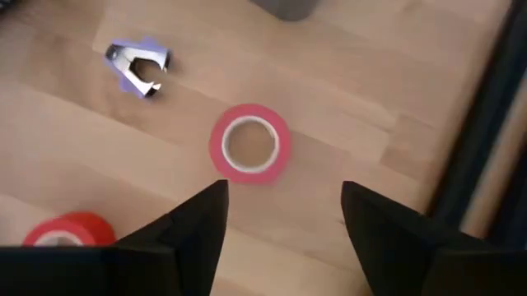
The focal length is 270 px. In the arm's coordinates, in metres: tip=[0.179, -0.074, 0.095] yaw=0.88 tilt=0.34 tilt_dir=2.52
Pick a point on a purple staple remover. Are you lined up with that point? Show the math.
Purple staple remover: pixel (125, 62)
Where the gripper would land: (278, 166)
Error right in the picture ≈ -0.119 m
Error up in the picture ≈ 0.082 m
Picture right, in the arm's axes = (cos(yaw), sin(yaw)) = (cos(0.88), sin(0.88)) = (0.637, 0.771)
Picture up, in the arm's axes = (-sin(yaw), cos(yaw)) = (-0.771, 0.637)
Move = error right · picture right + error up · picture up = -0.119 · (0.637, 0.771) + 0.082 · (-0.771, 0.637) = (-0.139, -0.040) m
Target = tip + move = (0.179, -0.074) + (-0.139, -0.040) = (0.040, -0.114) m
Distance to move = √((-0.139)² + (-0.040)²) = 0.145 m
Lined up (within 0.02 m)? 0.145 ≥ 0.02, so no
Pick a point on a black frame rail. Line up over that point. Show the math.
Black frame rail: pixel (486, 123)
Where the gripper would land: (278, 166)
Error right in the picture ≈ 0.166 m
Error up in the picture ≈ 0.036 m
Picture right, in the arm's axes = (cos(yaw), sin(yaw)) = (cos(0.88), sin(0.88)) = (0.637, 0.771)
Picture up, in the arm's axes = (-sin(yaw), cos(yaw)) = (-0.771, 0.637)
Move = error right · picture right + error up · picture up = 0.166 · (0.637, 0.771) + 0.036 · (-0.771, 0.637) = (0.078, 0.151) m
Target = tip + move = (0.179, -0.074) + (0.078, 0.151) = (0.257, 0.077) m
Distance to move = √(0.078² + 0.151²) = 0.170 m
Lined up already (within 0.02 m)? 0.170 ≥ 0.02, so no
